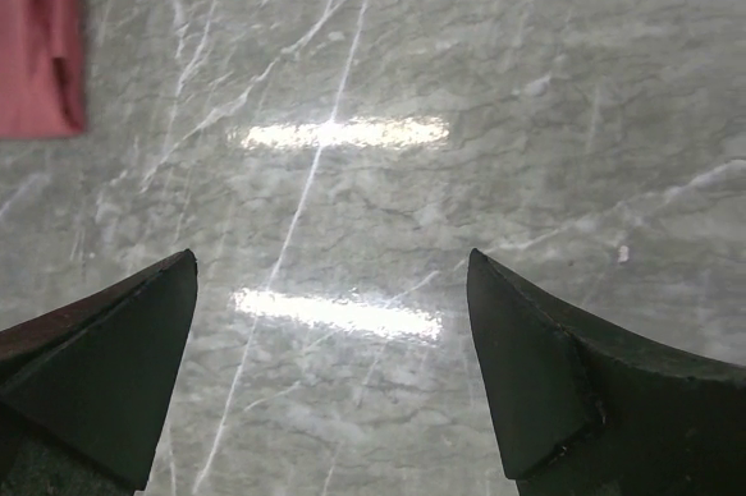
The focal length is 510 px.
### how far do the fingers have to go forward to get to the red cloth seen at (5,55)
22.2 centimetres.

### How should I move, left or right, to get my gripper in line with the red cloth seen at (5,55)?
For the red cloth seen at (5,55), it's left.

